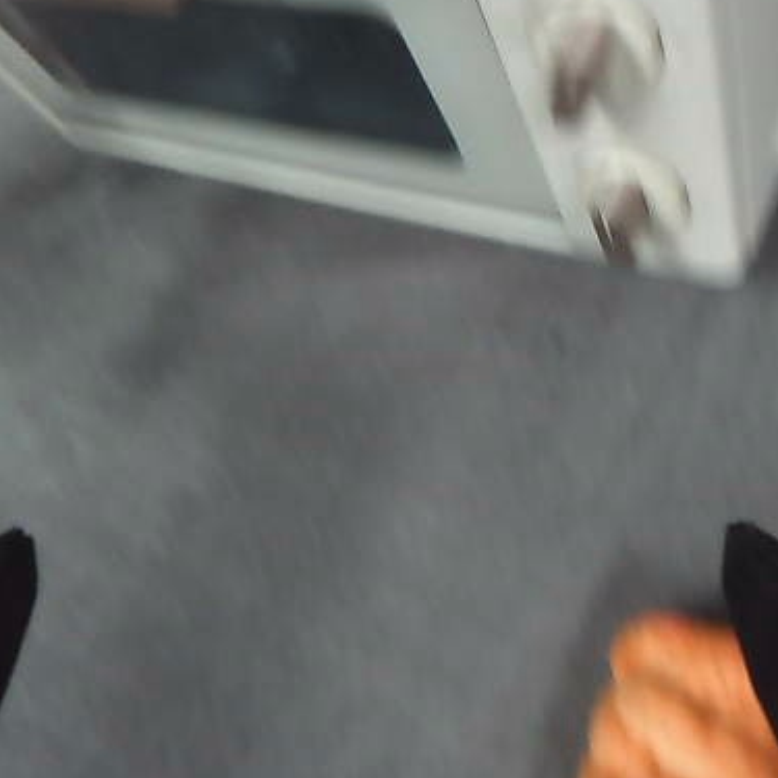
Q: Cropping slivers off the image's upper edge, which object is lost sooner, the bread seen at (685, 737) or the knobs seen at (602, 44)?
A: the knobs
Q: Would the bread seen at (685, 737) get closer to the centre if the camera's view shifted left?
A: no
